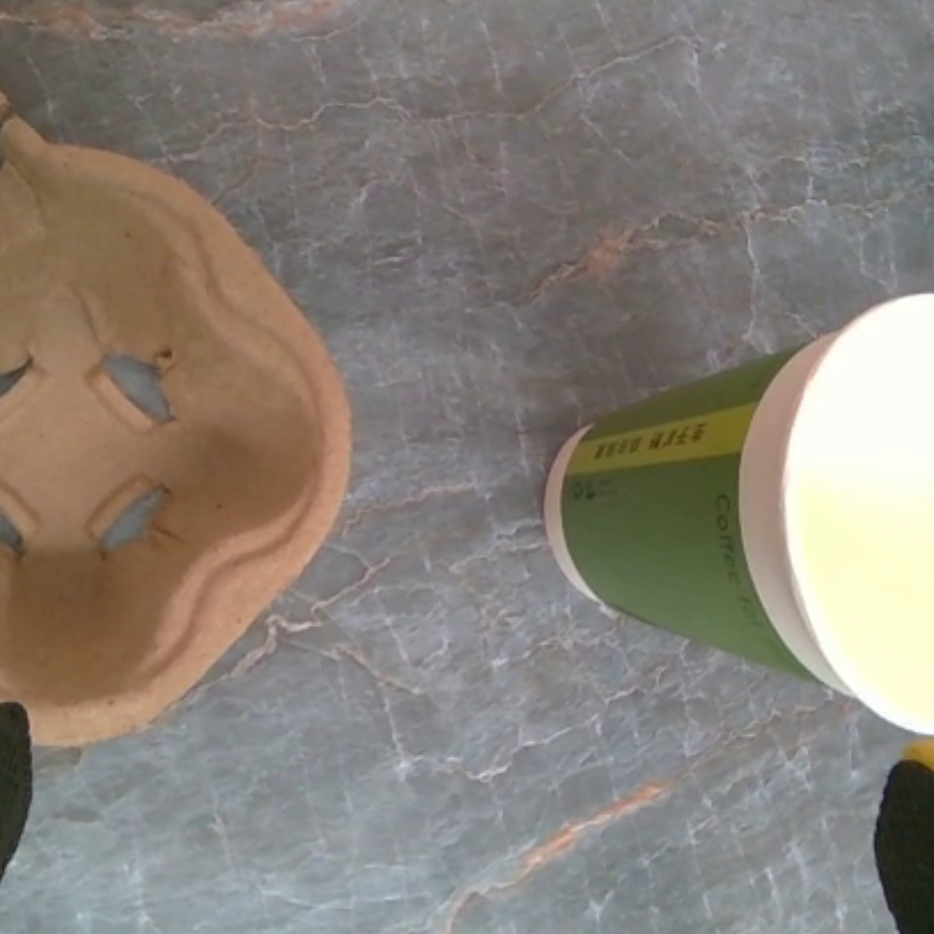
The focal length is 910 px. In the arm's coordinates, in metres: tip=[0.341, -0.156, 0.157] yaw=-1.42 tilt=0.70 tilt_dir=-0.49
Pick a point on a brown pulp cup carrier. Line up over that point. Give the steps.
Brown pulp cup carrier: at (26, 423)
Spot straight below the gripper: (221, 657)
Offset right in the image: about -0.037 m
Offset up in the image: about 0.051 m
Image right, in the arm's axes = (cos(yaw), sin(yaw)) = (cos(-1.42), sin(-1.42)) = (0.150, -0.989)
Image up, in the arm's axes = (-sin(yaw), cos(yaw)) = (0.989, 0.150)
Move = offset right * image right + offset up * image up = -0.037 * (0.150, -0.989) + 0.051 * (0.989, 0.150) = (0.045, 0.044) m
New position = tip + move = (0.341, -0.156) + (0.045, 0.044) = (0.386, -0.112) m
Distance to move = sqrt(0.045^2 + 0.044^2) = 0.063 m
Lined up before the move (within 0.02 m)? 0.063 >= 0.02, so no
